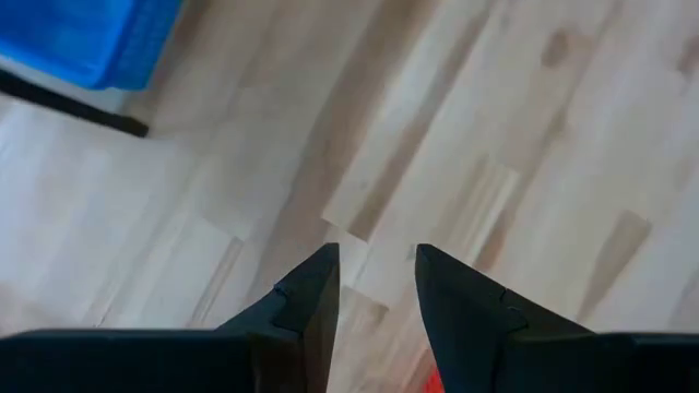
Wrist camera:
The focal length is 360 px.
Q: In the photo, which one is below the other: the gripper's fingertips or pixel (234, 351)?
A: Pixel (234, 351)
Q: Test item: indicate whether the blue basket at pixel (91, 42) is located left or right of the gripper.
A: Left
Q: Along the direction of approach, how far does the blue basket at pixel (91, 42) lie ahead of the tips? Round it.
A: 17 cm
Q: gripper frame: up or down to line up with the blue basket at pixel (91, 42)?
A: Up
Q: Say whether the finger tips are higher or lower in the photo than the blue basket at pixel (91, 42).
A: Lower
